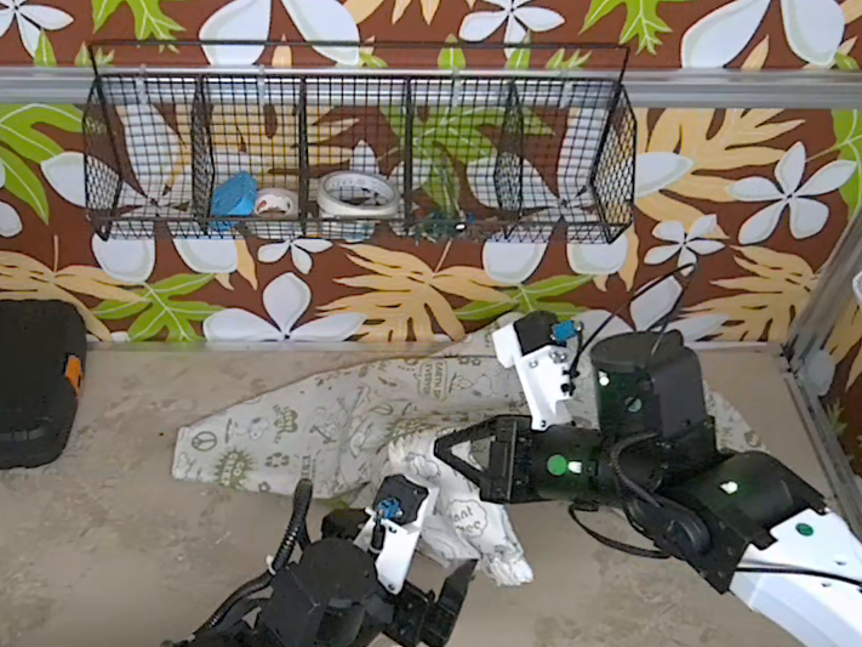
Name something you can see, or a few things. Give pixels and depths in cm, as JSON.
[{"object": "black tool case", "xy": [20, 373], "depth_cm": 112.4}]
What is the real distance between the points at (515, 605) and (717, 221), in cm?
55.5
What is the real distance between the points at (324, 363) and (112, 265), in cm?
31.2
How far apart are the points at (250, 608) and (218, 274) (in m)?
0.644
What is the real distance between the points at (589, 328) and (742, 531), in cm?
66.8
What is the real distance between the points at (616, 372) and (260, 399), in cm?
63.6
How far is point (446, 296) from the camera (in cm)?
121.1
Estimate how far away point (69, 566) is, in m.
1.020
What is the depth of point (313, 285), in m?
1.194
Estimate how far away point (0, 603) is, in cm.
98.8
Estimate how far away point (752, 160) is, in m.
1.045
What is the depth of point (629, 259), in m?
1.163
